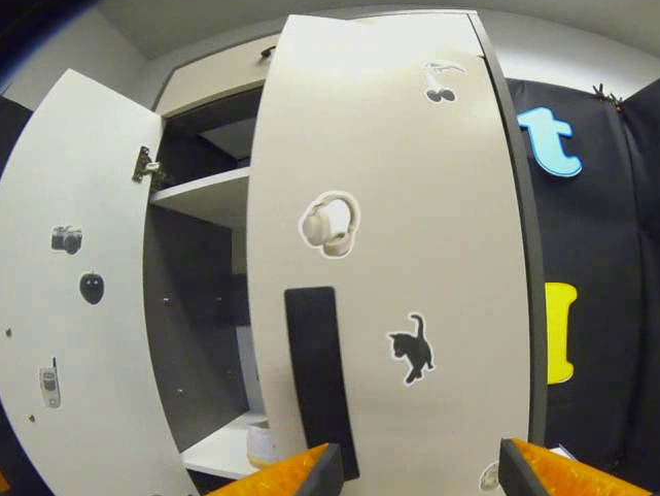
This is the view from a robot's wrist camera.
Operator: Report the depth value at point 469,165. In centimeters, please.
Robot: 30.1 cm, roughly.
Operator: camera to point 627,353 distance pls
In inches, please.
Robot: 23.8 in from the camera.
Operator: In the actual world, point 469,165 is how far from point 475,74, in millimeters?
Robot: Estimated: 165 mm.
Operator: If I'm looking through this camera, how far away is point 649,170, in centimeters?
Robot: That's 64.9 cm.
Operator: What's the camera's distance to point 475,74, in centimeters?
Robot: I'd say 33.4 cm.
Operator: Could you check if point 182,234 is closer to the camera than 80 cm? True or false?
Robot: True.
